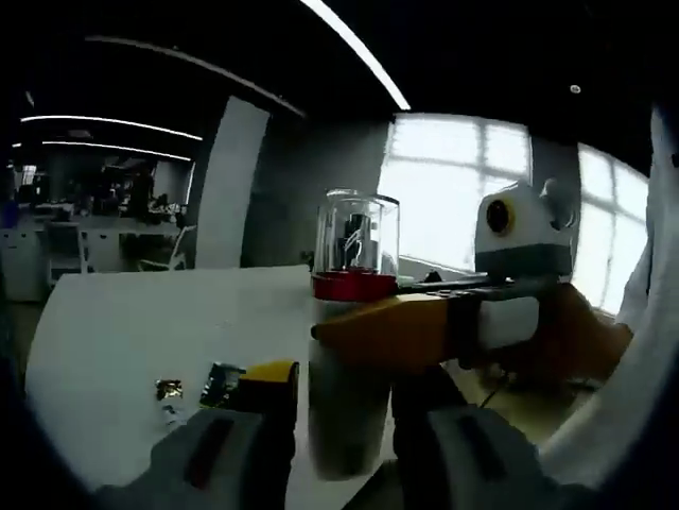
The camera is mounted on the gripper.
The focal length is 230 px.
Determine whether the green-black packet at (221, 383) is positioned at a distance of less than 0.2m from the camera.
no
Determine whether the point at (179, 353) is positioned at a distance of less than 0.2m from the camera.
no
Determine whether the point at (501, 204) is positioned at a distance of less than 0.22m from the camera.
yes
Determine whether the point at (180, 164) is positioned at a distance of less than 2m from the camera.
no
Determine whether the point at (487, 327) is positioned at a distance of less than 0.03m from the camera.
no
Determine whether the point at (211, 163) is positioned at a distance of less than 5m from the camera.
yes
